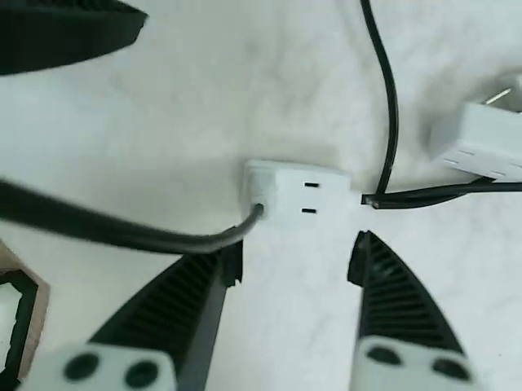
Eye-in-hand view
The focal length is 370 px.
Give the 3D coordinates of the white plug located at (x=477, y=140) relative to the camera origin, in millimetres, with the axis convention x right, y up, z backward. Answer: (87, 23, -154)
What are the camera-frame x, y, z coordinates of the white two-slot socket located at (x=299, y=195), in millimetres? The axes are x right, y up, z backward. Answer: (15, 0, -184)
